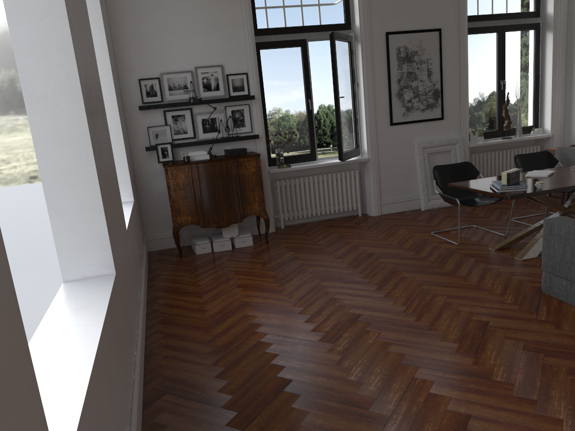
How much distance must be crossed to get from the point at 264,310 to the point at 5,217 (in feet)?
38.9

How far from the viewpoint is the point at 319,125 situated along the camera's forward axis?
10623mm

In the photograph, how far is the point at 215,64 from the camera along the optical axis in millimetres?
6642

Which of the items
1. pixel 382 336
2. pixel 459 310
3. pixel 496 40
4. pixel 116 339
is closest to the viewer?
pixel 116 339

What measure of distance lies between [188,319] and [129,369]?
152 centimetres

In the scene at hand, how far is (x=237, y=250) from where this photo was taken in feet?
21.5

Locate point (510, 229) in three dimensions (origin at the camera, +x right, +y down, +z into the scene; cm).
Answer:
(279, 4, 623)

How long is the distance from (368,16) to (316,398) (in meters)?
5.72

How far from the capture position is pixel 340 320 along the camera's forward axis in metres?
4.11

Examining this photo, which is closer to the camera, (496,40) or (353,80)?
(353,80)

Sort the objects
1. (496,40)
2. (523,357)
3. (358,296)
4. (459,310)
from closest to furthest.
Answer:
(523,357)
(459,310)
(358,296)
(496,40)

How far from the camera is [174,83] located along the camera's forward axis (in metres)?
6.53

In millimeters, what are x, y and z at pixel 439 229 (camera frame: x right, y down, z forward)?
(2000, 45, 6532)

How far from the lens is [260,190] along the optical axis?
256 inches

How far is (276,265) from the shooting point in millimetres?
5719

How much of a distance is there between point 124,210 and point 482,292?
3.56 m

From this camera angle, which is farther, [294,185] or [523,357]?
[294,185]

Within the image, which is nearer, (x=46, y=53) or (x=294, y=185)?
(x=46, y=53)

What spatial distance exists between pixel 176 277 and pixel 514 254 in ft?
12.1

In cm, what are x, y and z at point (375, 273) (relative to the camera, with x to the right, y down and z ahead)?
(91, 49, 513)

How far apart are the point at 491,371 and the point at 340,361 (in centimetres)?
98

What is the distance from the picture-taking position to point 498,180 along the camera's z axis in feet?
17.8

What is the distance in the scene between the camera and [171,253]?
21.9 feet
